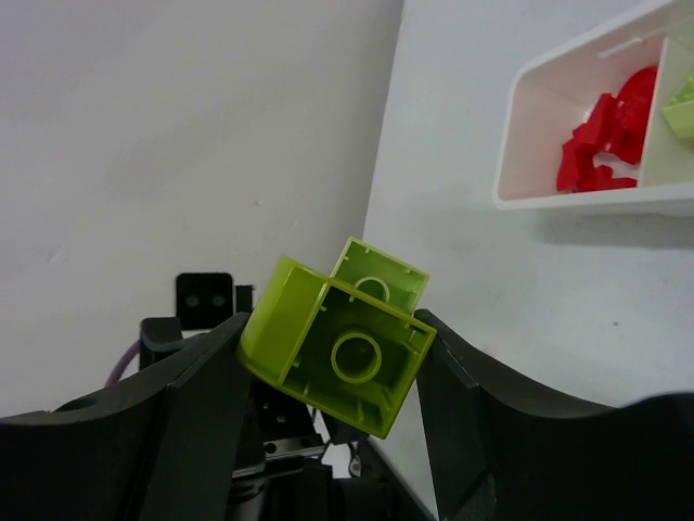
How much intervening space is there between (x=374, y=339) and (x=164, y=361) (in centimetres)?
5.2

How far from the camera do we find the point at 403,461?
0.46m

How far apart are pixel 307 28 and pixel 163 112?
0.28m

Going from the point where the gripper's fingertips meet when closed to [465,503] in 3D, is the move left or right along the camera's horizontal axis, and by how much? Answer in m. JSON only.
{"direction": "right", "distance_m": 0.028}

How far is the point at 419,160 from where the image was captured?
543 mm

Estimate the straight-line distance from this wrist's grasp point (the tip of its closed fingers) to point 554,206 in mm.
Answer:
155

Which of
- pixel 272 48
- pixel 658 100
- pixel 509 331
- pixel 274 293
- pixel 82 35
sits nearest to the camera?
pixel 274 293

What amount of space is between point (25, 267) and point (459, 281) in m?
0.59

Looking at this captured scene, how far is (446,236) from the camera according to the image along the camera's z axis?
0.45 metres

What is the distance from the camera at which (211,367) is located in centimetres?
10.0

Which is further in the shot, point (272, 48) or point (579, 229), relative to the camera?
point (272, 48)

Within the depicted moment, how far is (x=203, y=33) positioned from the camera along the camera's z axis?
2.160ft

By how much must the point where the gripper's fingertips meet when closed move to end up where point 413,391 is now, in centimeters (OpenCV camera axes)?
(7.5, 11.9, 31.5)

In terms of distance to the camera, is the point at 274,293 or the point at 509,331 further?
the point at 509,331

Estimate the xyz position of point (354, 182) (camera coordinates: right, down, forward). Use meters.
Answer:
(0.009, -0.143, 0.761)

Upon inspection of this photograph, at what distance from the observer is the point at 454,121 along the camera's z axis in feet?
1.55

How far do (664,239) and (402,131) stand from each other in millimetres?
419

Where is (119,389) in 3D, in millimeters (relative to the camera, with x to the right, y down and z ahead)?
(-45, 25, 84)

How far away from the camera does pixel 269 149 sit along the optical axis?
707mm

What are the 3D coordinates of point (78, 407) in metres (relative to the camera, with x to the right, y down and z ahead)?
(-0.046, 0.024, 0.071)

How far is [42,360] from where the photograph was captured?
61.5 cm

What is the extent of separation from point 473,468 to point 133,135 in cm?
69.6

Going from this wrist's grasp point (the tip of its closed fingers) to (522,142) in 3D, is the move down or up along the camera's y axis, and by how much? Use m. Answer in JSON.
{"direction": "up", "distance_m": 0.101}

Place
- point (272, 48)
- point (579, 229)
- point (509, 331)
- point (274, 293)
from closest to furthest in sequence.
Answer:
point (274, 293) < point (579, 229) < point (509, 331) < point (272, 48)

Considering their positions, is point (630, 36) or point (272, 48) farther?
point (272, 48)

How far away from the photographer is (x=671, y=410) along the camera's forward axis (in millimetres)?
33

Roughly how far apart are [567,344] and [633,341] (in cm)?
4.7
